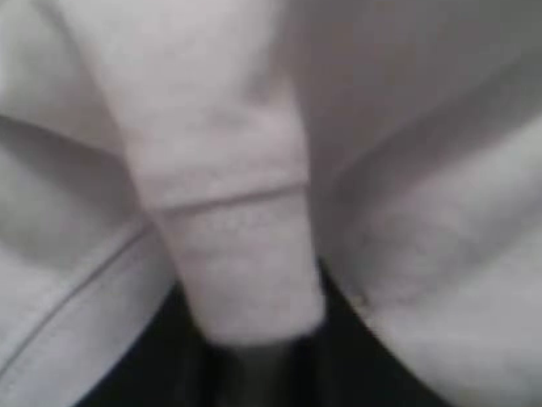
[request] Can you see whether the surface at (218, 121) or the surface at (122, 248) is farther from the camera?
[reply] surface at (122, 248)
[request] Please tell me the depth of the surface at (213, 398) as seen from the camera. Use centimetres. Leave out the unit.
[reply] 9.2
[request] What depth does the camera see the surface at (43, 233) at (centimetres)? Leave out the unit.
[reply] 11.2
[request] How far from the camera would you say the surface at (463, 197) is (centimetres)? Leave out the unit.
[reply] 11.3
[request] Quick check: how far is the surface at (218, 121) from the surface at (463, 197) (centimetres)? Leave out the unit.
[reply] 4.8
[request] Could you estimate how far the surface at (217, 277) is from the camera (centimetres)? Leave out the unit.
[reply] 8.8
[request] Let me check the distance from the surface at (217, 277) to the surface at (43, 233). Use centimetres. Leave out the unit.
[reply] 4.0
